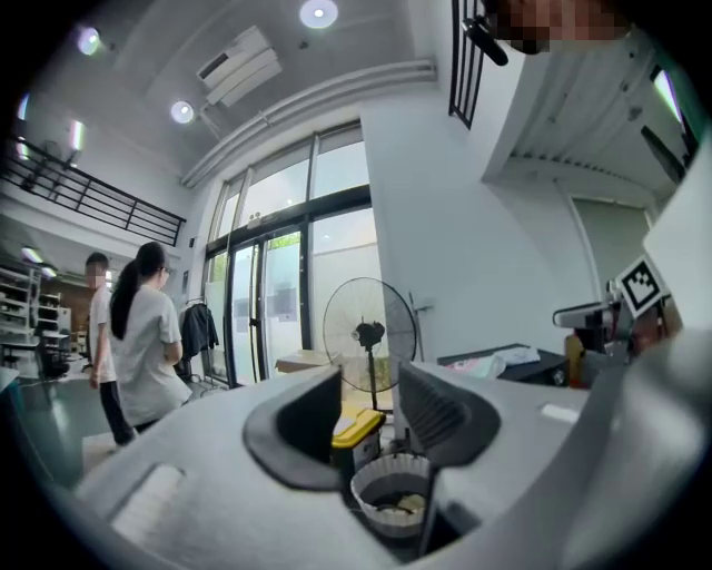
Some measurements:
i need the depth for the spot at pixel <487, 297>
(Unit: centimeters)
about 122.0cm
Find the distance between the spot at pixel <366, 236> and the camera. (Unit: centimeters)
about 195.9cm
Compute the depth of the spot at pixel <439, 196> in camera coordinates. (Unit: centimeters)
about 144.7cm
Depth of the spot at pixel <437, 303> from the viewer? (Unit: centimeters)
about 132.6cm
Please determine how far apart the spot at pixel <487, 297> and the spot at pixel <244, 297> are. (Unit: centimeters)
about 312.6cm
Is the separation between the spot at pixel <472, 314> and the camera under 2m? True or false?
true
